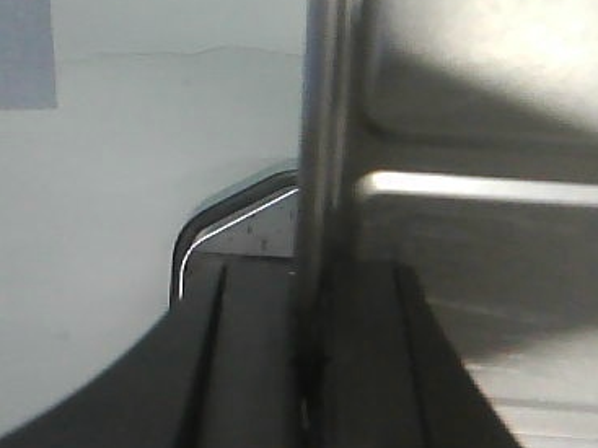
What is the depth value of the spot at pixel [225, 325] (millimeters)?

Estimated at 103 mm.

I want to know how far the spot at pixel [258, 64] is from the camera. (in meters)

It's 0.957 m away.

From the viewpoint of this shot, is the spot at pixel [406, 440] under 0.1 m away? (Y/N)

Y

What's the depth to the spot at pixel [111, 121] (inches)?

Approximately 37.8 in.

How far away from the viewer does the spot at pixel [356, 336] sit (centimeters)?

The spot at pixel [356, 336] sits about 9.6 cm away.

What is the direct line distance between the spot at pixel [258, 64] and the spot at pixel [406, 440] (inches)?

Close to 35.7 in.

